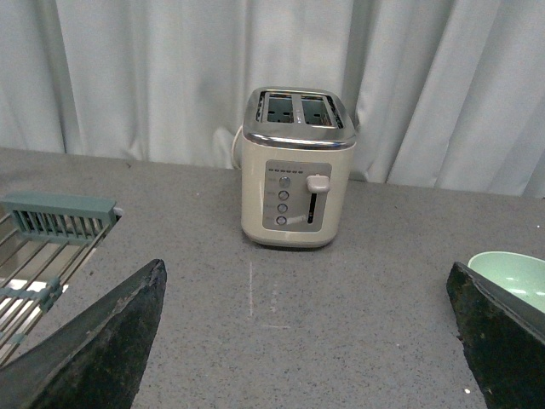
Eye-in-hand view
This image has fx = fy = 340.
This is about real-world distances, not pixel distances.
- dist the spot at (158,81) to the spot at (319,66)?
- 0.309 m
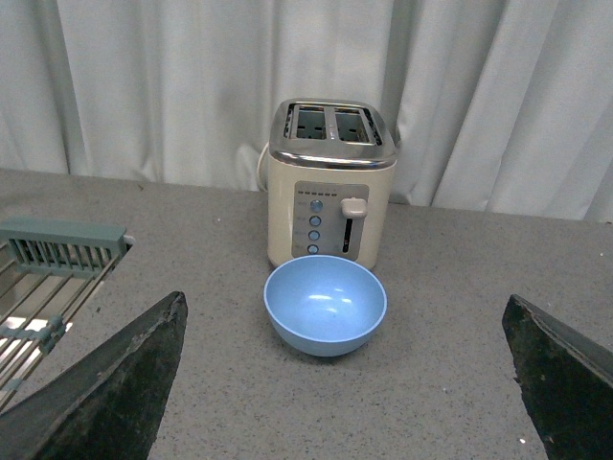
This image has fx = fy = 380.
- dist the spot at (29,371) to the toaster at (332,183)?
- 0.395 m
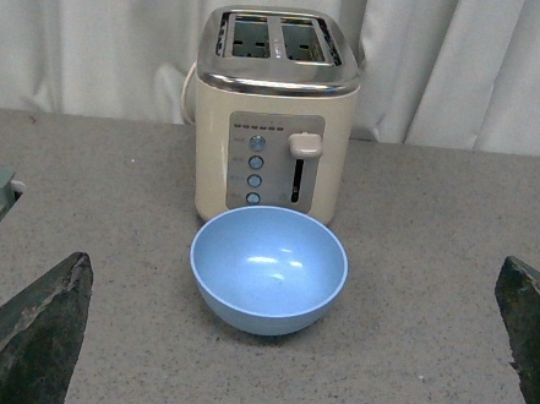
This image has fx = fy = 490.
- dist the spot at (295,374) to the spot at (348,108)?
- 0.229 m
